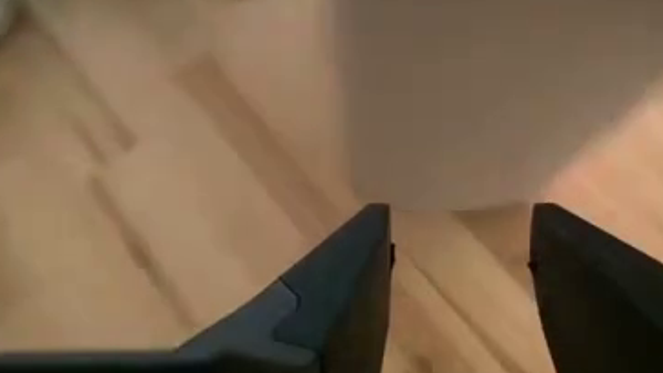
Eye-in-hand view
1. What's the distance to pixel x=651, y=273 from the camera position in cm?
7.2cm
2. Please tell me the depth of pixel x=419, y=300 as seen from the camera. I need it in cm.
37.8cm
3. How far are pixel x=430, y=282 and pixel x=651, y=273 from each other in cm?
31.4cm
